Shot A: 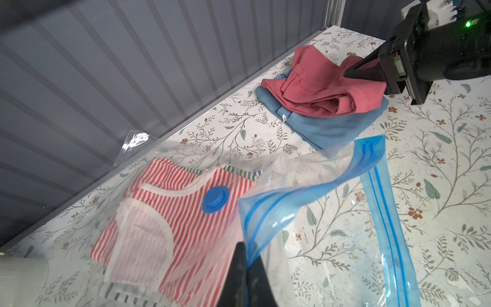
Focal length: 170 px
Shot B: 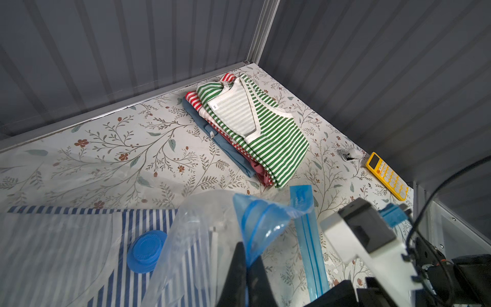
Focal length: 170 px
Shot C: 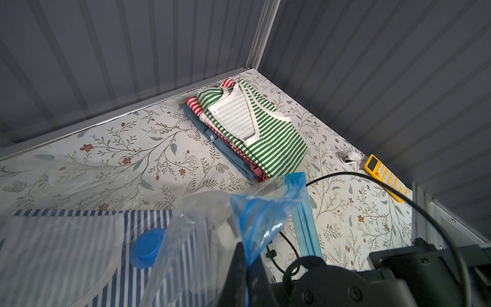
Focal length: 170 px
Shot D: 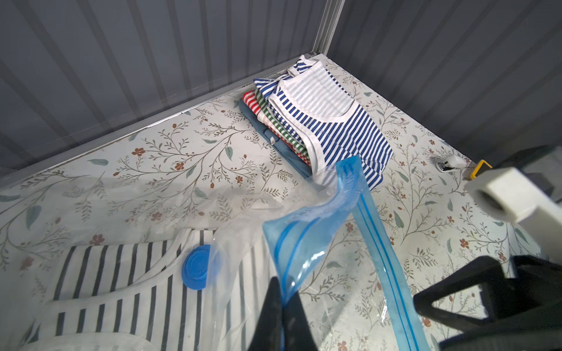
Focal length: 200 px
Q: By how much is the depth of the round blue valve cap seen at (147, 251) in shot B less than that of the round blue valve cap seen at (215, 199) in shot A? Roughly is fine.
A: 56 mm.
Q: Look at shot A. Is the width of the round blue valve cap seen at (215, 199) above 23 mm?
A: Yes.
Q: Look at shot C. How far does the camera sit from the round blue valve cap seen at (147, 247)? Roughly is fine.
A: 257 mm.
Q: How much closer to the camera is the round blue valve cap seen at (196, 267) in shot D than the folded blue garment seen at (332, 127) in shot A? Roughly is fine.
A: 92 mm.
